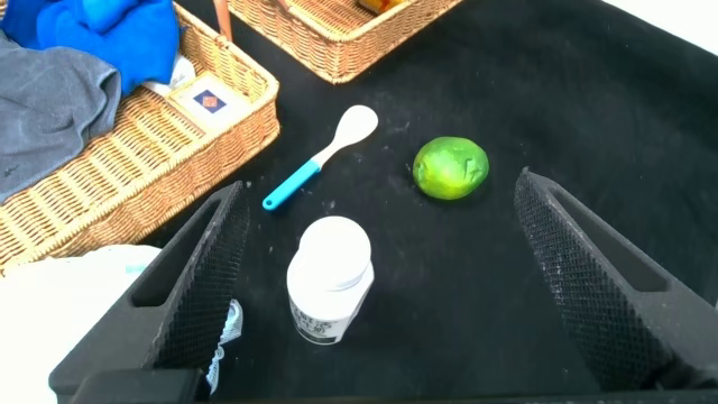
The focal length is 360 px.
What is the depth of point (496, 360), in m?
0.320
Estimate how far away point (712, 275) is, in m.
0.388
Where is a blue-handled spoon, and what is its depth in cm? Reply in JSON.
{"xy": [360, 119], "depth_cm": 43.8}
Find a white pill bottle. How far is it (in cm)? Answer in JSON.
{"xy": [330, 274], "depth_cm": 19.7}
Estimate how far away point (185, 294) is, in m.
0.079
